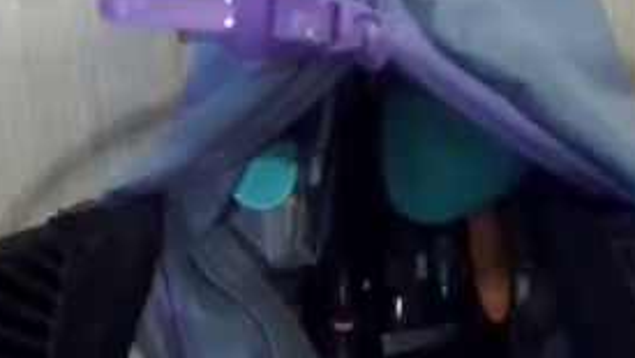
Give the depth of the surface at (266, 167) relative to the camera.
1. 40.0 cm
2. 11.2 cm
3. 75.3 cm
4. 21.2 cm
4

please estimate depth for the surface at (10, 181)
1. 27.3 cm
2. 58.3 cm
1

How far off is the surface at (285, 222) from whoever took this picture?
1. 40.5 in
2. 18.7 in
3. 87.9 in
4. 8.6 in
4

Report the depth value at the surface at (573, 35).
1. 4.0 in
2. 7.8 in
2

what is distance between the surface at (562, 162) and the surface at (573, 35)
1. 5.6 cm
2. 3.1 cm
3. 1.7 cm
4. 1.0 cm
2

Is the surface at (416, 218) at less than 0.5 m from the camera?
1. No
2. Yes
2

